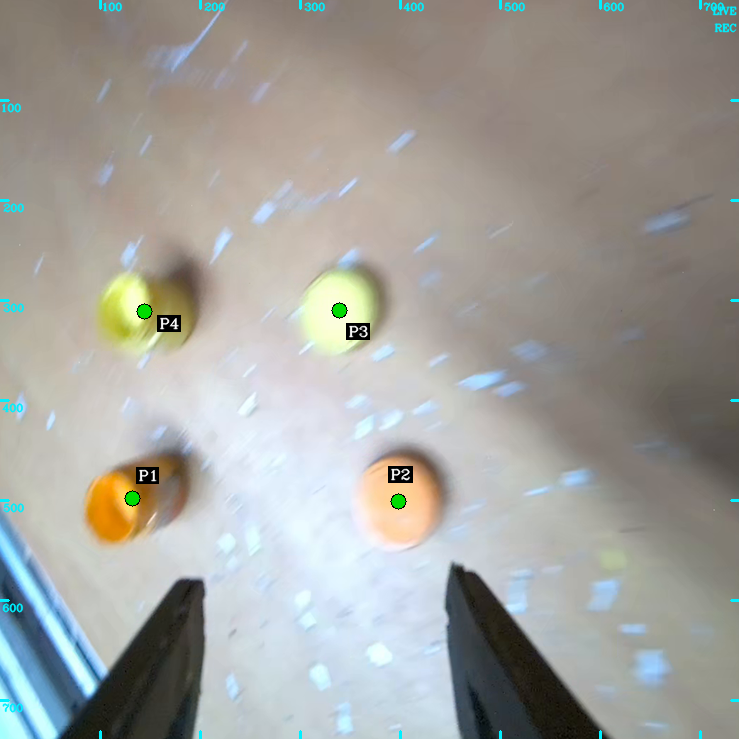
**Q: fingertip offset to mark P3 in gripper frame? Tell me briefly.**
You'd move 1.0cm right, 0.4cm up and 12.3cm forward.

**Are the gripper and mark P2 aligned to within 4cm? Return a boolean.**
False

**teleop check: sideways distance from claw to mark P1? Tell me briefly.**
It's 8.1cm left.

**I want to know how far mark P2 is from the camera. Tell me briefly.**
Depth: 19.1cm.

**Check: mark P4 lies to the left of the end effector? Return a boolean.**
True

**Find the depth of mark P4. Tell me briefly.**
Depth: 21.7cm.

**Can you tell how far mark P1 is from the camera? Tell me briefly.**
I'd estimate 20.9cm.

